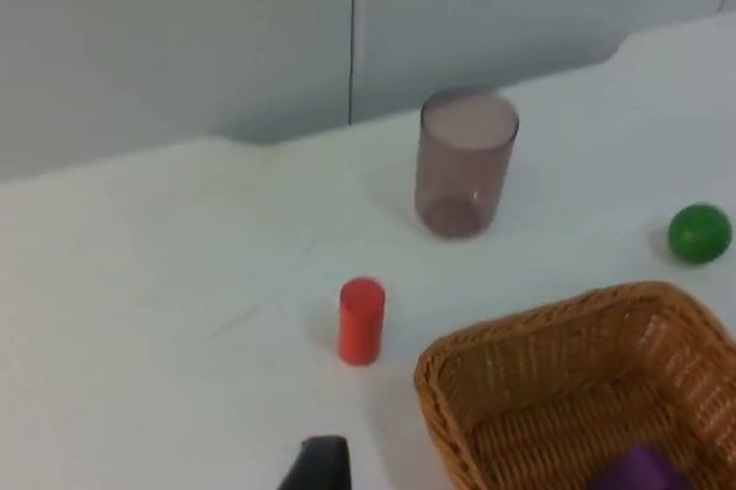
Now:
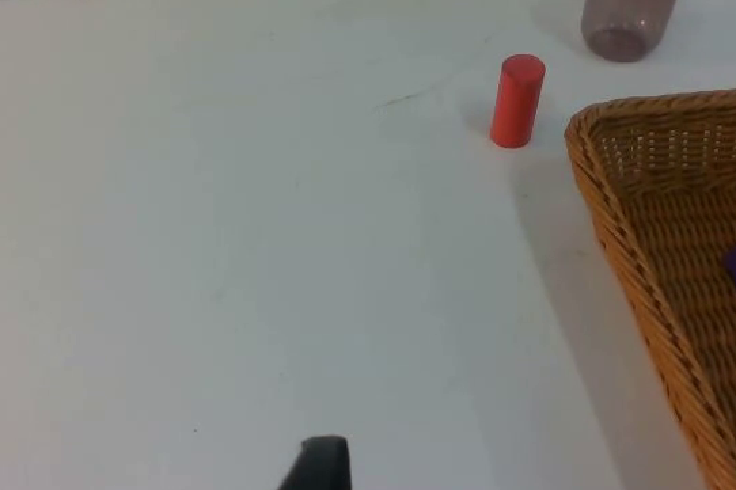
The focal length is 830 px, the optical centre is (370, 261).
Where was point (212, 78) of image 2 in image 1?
[20, 316]
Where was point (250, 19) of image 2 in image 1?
[60, 229]
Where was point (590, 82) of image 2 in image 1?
[432, 268]
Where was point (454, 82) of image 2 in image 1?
[292, 286]
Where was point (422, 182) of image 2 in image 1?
[270, 427]
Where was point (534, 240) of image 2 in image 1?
[396, 489]
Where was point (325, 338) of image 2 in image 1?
out of view
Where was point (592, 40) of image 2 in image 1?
[428, 217]
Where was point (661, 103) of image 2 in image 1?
[505, 329]
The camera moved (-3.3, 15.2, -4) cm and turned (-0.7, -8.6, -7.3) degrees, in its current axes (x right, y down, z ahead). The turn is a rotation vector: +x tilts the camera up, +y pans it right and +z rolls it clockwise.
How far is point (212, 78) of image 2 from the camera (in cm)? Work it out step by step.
Match in image 1: (20, 316)
Lens distortion: small
Without the rotation = (20, 316) rotated by (0.7, 8.6, 7.3) degrees = (156, 268)
Disparity in y = 268 - 78 = 190 px
Pixels from centre = 268 - 261 = 7 px
Depth = (focal length * move down - pixels from centre * move ahead) / disparity = (830 * 15.2 - 7 * (-4)) / 190 = (12616 - (-28)) / 190 = 12644 / 190 = 66.5 cm
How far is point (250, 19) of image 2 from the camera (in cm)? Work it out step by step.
Match in image 1: (60, 229)
Lens distortion: small
Without the rotation = (60, 229) rotated by (0.7, 8.6, 7.3) degrees = (202, 191)
Disparity in y = 191 - 19 = 172 px
Pixels from centre = 191 - 261 = -70 px
Depth = (focal length * move down - pixels from centre * move ahead) / disparity = (830 * 15.2 - (-70) * (-4)) / 172 = (12616 - 280) / 172 = 12336 / 172 = 71.7 cm
